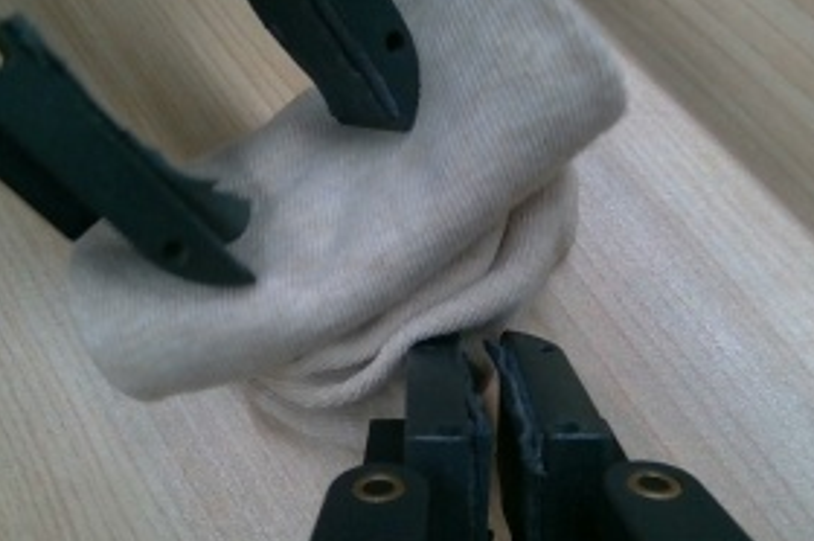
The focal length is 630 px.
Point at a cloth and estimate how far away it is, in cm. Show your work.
Pixel: (408, 237)
Endpoints: (143, 397), (600, 37)
Size in pixels = √((600 − 143)² + (397 − 37)²) = 582 px
Actual size ≈ 7.9 cm
Depth = focal length × actual size / size in pixels = 630 × 7.9 / 582 = 8.6 cm
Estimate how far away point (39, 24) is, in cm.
14.4
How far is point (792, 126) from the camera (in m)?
0.124
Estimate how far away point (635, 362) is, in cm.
11.6
